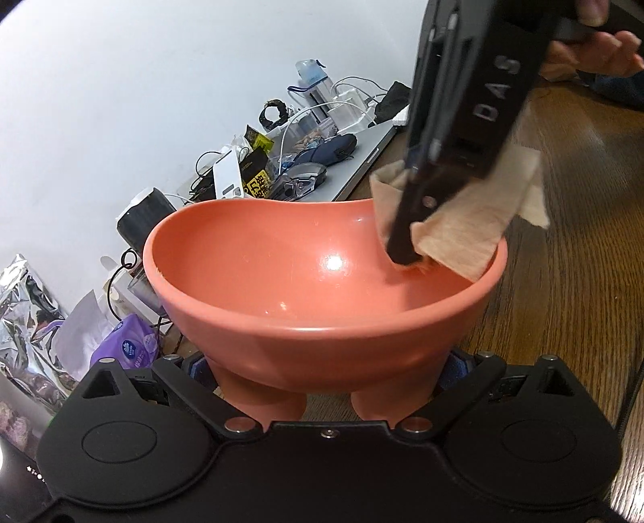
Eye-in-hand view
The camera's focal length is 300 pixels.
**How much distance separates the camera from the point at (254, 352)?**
Maybe 65 mm.

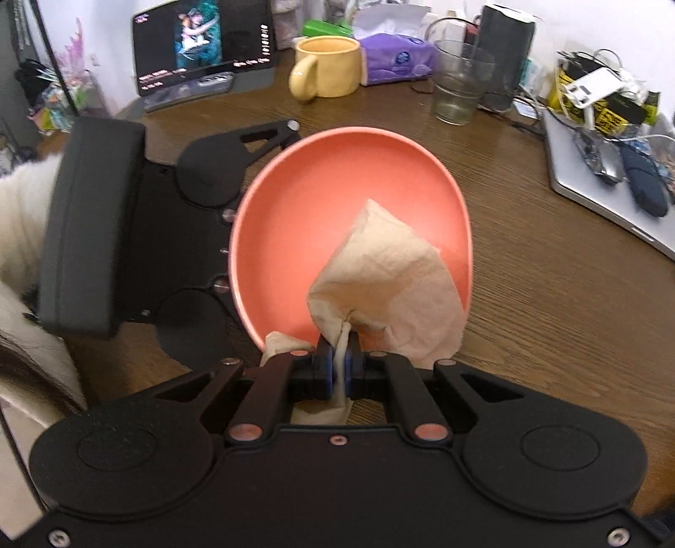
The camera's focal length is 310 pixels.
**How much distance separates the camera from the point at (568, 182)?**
Maybe 309 mm.

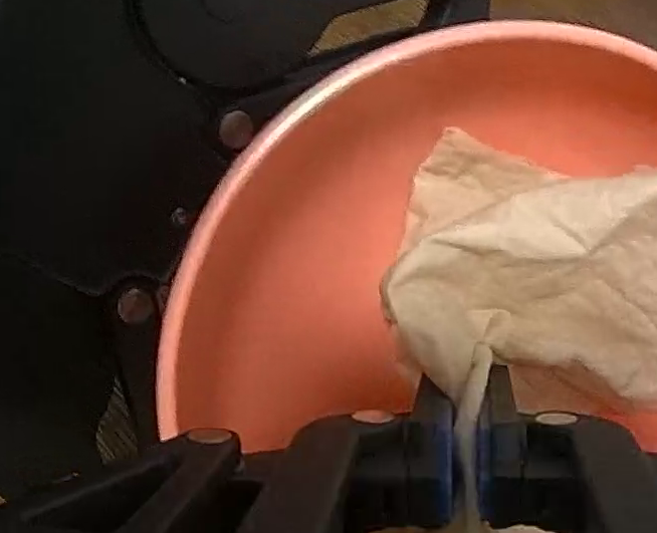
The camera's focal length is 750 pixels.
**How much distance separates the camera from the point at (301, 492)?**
Maybe 80 mm.

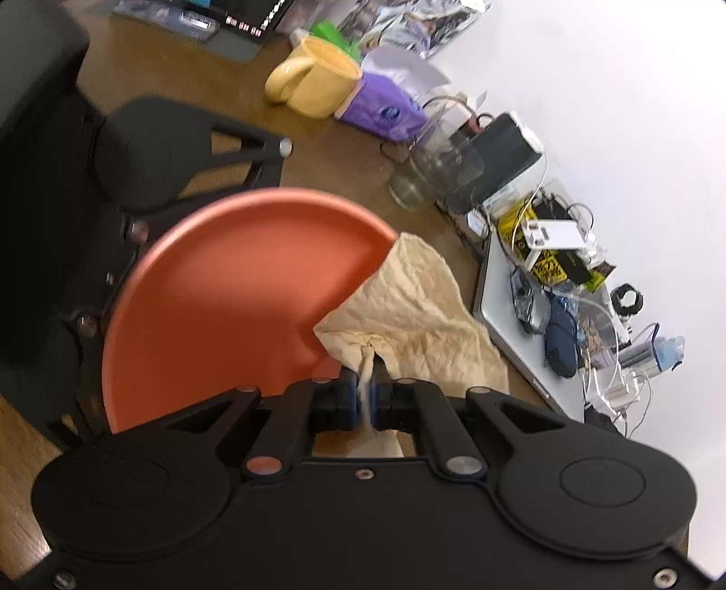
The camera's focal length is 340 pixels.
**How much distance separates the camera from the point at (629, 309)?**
Maybe 552 mm.

